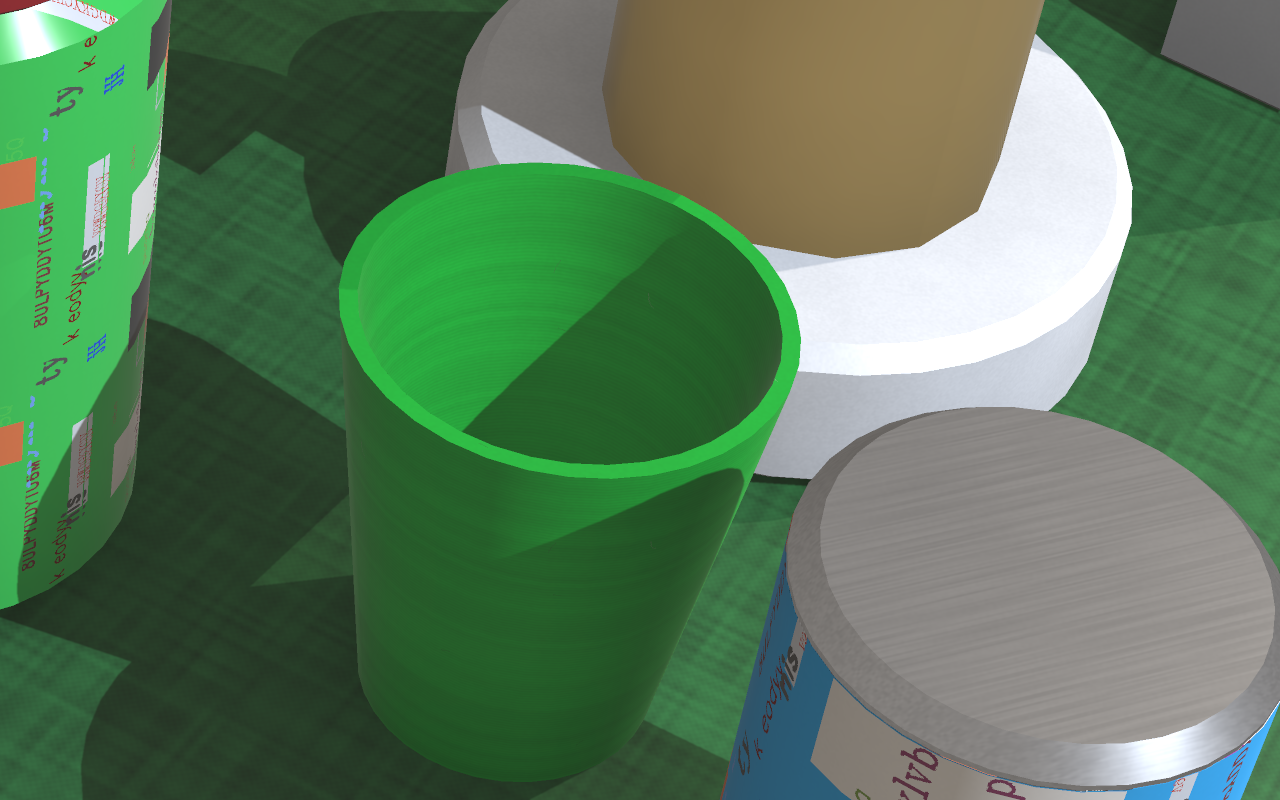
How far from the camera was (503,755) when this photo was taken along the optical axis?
606mm

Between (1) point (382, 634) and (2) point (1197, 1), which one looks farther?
(2) point (1197, 1)

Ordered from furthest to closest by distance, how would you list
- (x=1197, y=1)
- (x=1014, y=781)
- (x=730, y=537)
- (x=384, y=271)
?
(x=1197, y=1)
(x=730, y=537)
(x=384, y=271)
(x=1014, y=781)

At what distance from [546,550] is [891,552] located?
7.3 cm

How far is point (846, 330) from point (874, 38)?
5.5 centimetres

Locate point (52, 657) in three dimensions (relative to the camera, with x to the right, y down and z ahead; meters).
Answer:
(-0.101, 0.044, 0.617)

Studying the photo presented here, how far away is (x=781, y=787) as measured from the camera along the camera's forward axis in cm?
51.9

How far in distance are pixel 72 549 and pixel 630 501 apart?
117 mm

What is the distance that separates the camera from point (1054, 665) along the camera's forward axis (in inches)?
19.60

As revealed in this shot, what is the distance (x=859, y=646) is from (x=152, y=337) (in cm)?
22.5

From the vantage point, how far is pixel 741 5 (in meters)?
0.64

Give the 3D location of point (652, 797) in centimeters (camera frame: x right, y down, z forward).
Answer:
(0.2, 6.8, 61.5)

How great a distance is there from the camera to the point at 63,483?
0.60m

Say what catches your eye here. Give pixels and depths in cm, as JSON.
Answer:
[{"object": "cup", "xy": [560, 362], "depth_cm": 62.1}]

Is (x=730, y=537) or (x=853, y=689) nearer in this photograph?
(x=853, y=689)

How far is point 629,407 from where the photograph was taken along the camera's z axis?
0.62m

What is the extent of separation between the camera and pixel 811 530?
20.14 inches

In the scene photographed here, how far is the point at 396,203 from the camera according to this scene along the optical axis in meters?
0.59
